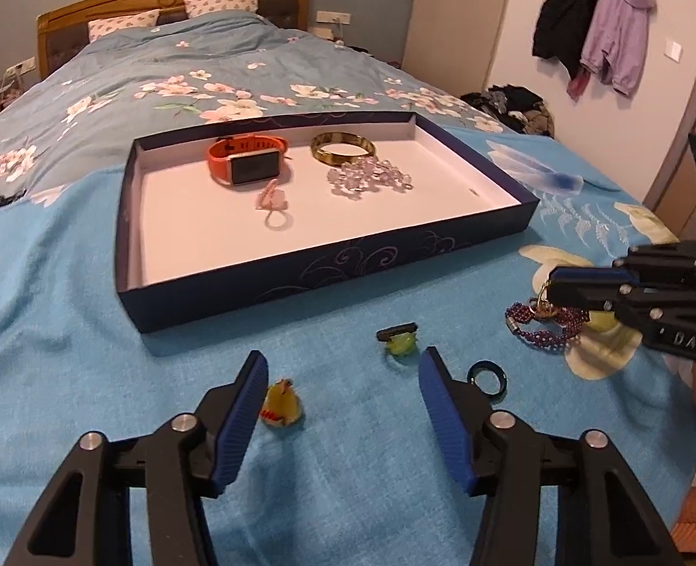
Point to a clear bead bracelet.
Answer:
(372,177)

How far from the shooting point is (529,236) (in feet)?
0.839

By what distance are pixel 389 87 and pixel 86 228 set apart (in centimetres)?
92.9

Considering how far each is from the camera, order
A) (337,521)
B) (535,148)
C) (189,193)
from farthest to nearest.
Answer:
1. (535,148)
2. (189,193)
3. (337,521)

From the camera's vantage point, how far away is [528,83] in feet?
4.645

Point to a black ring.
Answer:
(487, 380)

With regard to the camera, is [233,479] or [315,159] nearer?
[233,479]

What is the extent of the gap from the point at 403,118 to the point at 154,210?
0.897ft

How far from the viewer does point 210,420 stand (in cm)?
7.8

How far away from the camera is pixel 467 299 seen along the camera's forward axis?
19.4cm

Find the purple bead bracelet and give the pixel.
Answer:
(541, 326)

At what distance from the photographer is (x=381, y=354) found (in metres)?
0.162

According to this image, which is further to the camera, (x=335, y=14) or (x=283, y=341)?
(x=335, y=14)

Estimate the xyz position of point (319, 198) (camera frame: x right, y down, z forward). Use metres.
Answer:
(-0.021, -0.062, 0.244)

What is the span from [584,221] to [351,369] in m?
0.315

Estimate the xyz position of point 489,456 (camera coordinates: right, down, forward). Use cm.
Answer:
(3.4, 4.2, 6.8)

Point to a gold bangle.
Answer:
(342, 149)

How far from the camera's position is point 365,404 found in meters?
0.142

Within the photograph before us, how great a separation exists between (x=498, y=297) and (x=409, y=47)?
2692 mm

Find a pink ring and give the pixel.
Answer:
[273, 202]

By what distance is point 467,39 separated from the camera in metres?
1.634

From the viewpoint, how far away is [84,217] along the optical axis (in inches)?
7.65

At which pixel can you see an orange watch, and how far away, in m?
(246, 162), 0.231 m
